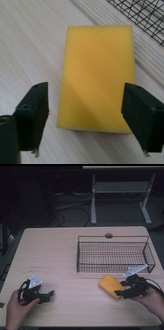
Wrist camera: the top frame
### Quick one: is the sponge at column 98, row 74 under 3 cm wide? Answer in JSON.
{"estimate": false}

### Give me the longest visible dimension of the sponge at column 98, row 74. Answer in centimeters. Answer in JSON.
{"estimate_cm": 10.5}

